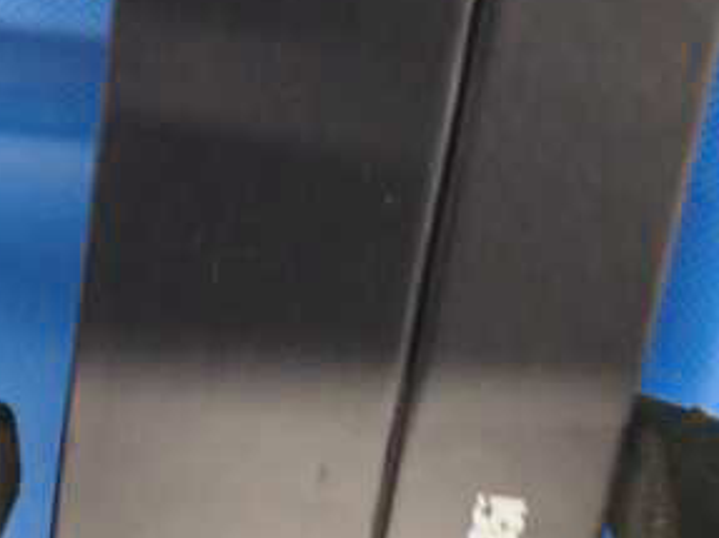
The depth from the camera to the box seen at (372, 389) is 149 mm.
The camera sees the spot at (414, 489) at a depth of 152 mm.
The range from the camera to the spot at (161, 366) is 149 mm.
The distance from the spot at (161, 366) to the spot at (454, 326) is 27 mm.
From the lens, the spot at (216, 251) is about 146 mm away.
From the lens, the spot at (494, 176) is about 144 mm away.
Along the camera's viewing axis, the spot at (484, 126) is 143 mm out.
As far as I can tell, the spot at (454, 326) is 148 mm from the camera.
